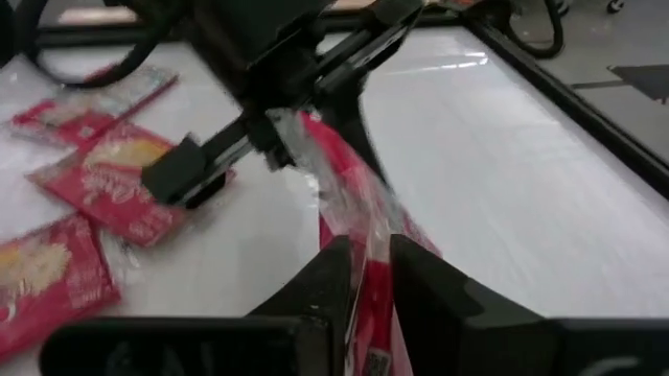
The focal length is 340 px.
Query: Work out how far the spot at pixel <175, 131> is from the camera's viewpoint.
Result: 369 mm.
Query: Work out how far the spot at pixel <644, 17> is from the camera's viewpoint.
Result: 2805 mm.
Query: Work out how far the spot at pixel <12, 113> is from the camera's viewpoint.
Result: 384 mm.
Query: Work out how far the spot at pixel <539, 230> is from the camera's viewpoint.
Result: 288 mm.
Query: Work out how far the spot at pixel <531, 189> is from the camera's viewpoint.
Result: 321 mm.
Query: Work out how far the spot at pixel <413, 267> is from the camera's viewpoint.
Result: 82 mm.
